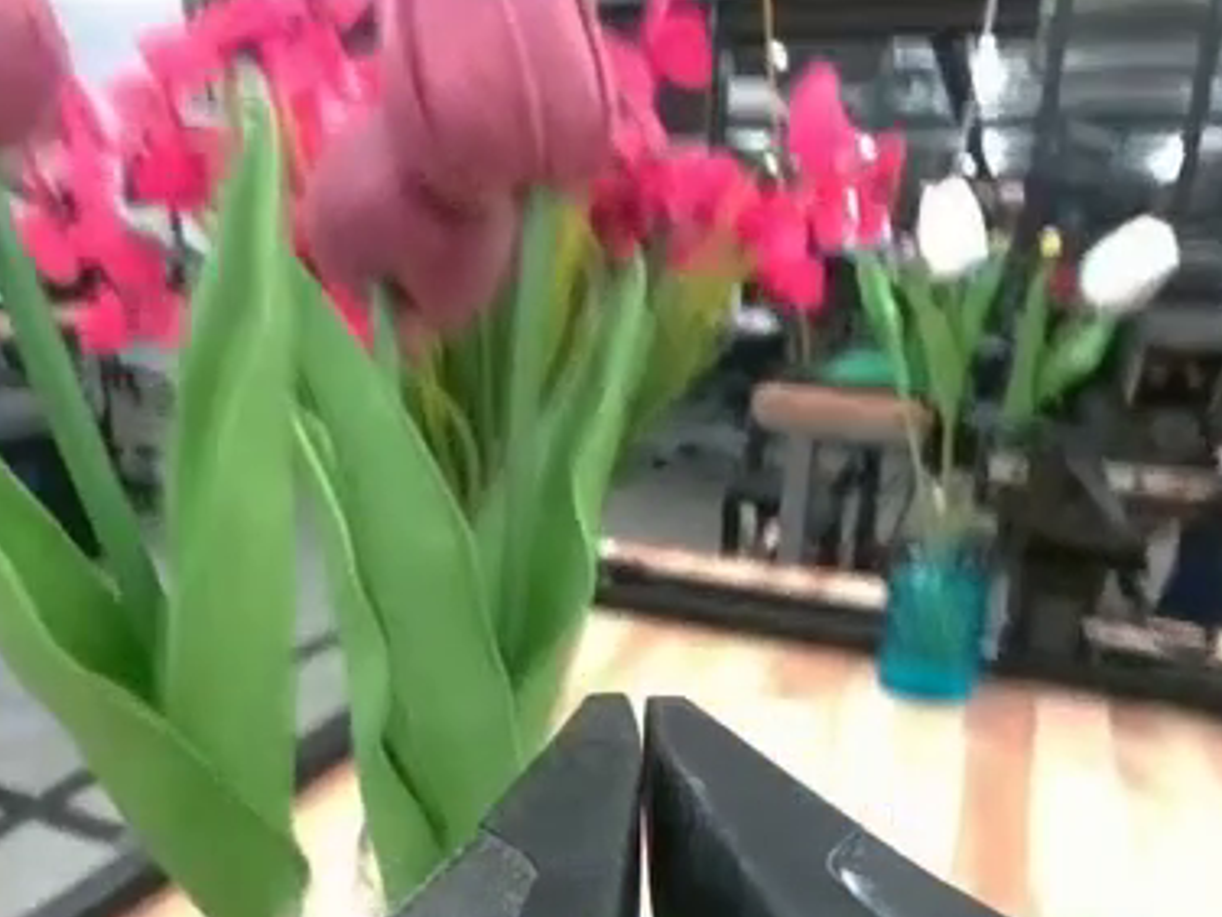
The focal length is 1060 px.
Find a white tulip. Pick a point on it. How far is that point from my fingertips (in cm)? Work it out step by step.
Where the fingertips would meet: pixel (638, 751), depth ~ 11.0 cm
White tulip: pixel (1132, 261), depth ~ 57.4 cm
Ahead = object depth - fingertip depth = 57.4 - 11.0 = 46.4 cm
Right of the fingertips ~ 31.5 cm
Down from the fingertips ~ -18.7 cm
Straight-line distance = sqrt(ahead**2 + right**2 + down**2) = sqrt(46.4**2 + 31.5**2 + (-18.7)**2) = 59.1 cm
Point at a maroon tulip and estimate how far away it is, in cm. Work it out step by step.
Position in the image: (498, 86)
Opposite edges: (381, 84), (609, 84)
Size in pixels = 609 - 381 = 228 px
Physical size ~ 3.3 cm
Depth = focal length * physical size / size in pixels = 1060 * 3.3 / 228 = 15.3 cm
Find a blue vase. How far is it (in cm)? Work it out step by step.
Position in the image: (931, 651)
Opposite edges: (925, 701), (941, 549)
Size in pixels = sqrt((941 - 925)**2 + (701 - 549)**2) = 153 px
Physical size ~ 10.3 cm
Depth = focal length * physical size / size in pixels = 1060 * 10.3 / 153 = 71.4 cm
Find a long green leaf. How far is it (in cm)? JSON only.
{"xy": [157, 769], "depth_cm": 14.3}
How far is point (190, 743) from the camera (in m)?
0.14
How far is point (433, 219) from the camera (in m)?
0.16
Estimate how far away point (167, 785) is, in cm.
14.4
